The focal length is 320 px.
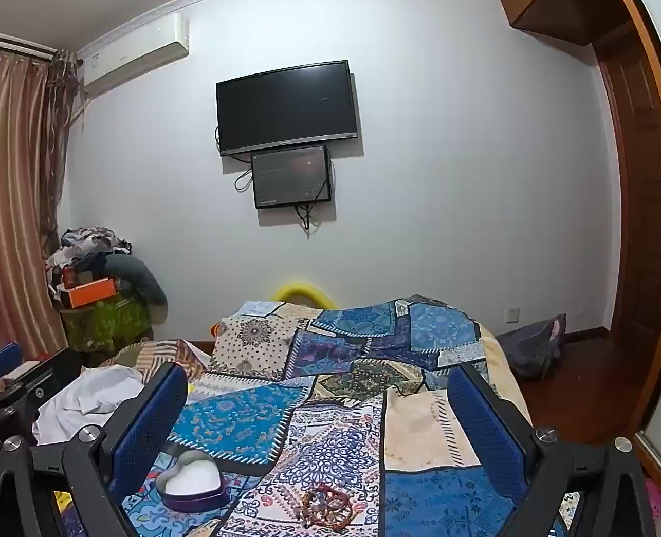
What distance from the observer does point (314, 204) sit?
5.364ft

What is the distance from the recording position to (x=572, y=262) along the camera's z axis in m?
1.552

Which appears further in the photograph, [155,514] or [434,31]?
[434,31]

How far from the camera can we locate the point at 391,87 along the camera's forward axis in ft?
4.826

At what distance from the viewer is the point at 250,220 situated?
1.685 meters

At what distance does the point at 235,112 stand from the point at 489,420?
176.1 cm

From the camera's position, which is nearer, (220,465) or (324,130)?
(220,465)

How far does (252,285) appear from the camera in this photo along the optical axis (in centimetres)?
175.8

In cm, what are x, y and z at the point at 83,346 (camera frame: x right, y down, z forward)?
(-146.1, 45.0, 142.0)

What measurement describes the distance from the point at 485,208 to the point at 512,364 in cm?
84.0

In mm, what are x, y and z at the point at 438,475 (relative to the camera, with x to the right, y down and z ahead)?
(135, 249, 311)

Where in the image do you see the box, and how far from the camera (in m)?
(193, 484), 0.326 m

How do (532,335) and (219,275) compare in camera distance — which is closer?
(532,335)

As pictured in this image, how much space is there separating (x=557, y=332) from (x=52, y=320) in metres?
2.866

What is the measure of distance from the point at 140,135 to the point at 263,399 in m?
1.862

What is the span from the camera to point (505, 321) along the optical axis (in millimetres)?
1671

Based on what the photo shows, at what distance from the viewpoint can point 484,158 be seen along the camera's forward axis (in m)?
1.500

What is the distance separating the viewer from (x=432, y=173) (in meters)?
1.548
